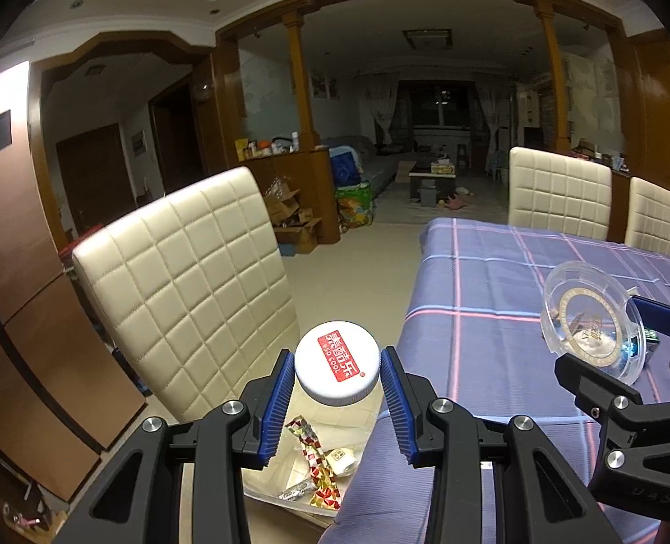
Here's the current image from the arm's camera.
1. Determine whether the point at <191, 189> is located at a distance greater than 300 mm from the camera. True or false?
True
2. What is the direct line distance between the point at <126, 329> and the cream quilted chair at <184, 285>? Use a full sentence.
The 3D distance between the point at <126, 329> and the cream quilted chair at <184, 285> comes to 130 mm.
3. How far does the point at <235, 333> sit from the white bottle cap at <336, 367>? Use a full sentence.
The distance of the white bottle cap at <336, 367> from the point at <235, 333> is about 450 mm.
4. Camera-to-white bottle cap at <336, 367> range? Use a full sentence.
As far as I can tell, the white bottle cap at <336, 367> is 116 mm from the camera.
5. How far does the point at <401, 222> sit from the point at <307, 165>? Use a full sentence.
A straight line from the point at <307, 165> to the point at <401, 222> would be 1182 mm long.
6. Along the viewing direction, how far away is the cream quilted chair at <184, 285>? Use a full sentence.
The range from the camera to the cream quilted chair at <184, 285> is 408 mm.
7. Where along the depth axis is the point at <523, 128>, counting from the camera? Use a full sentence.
Seen from the camera, the point at <523, 128> lies at a depth of 3387 mm.
